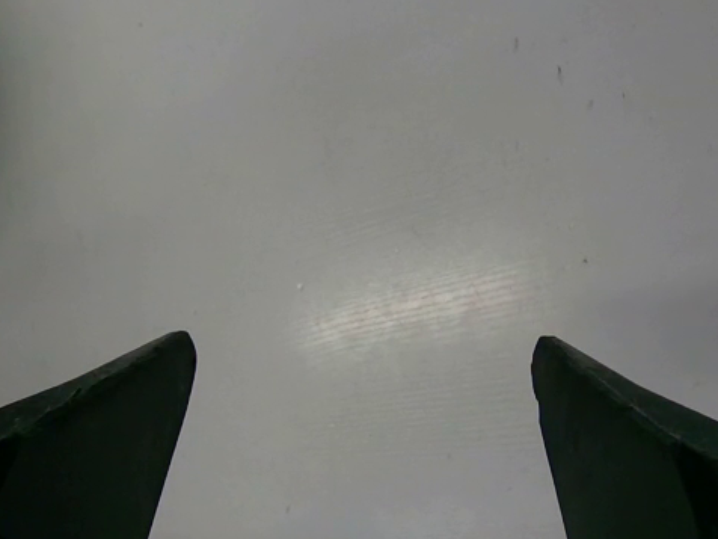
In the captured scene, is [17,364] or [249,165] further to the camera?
[17,364]

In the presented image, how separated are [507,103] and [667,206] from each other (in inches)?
4.74

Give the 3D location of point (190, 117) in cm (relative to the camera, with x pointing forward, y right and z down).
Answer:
(51.4, -14.4, -13.1)

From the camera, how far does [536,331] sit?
38.0 cm

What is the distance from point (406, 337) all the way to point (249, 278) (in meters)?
0.14

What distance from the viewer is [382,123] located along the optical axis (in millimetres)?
431

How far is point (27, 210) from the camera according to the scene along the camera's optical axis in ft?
2.01

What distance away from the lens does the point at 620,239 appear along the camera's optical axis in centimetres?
35.7

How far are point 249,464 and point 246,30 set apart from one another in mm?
353

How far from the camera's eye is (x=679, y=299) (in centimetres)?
34.2

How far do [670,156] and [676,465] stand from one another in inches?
12.65

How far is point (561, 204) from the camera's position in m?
0.37

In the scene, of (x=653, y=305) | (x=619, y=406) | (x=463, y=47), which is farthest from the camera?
(x=463, y=47)

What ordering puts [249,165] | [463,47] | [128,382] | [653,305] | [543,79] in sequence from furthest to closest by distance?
[249,165]
[463,47]
[543,79]
[653,305]
[128,382]

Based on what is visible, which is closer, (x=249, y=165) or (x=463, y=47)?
(x=463, y=47)

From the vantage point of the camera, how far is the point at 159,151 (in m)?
0.53

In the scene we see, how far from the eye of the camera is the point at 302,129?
46.2 cm

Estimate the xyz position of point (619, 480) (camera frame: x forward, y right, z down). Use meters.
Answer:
(0.092, 0.042, 0.034)

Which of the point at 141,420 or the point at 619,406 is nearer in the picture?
the point at 619,406

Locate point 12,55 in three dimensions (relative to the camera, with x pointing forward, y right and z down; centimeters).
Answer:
(62.6, -36.0, -22.3)

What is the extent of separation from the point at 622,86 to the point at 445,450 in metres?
0.26

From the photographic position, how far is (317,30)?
45.6 centimetres
